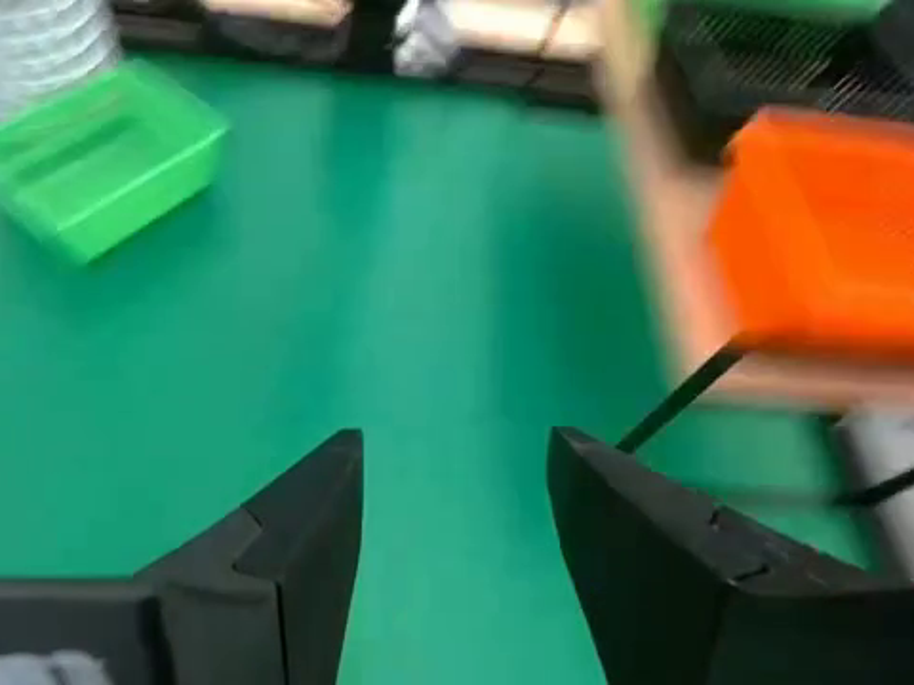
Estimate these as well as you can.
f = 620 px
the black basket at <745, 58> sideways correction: 215 millimeters to the right.
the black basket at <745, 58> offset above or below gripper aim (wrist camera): 93 millimeters up.
